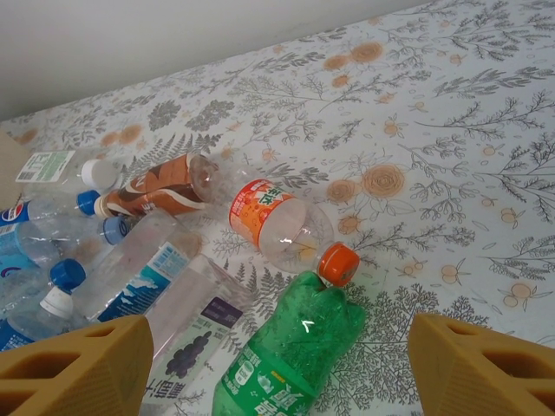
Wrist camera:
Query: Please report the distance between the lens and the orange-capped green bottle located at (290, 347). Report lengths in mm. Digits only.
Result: 225
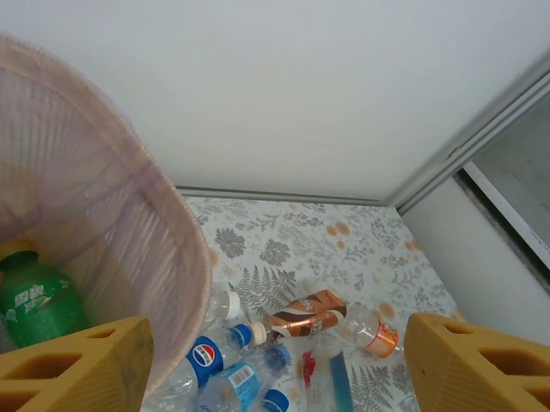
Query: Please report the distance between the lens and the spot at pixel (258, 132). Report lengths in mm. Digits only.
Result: 622
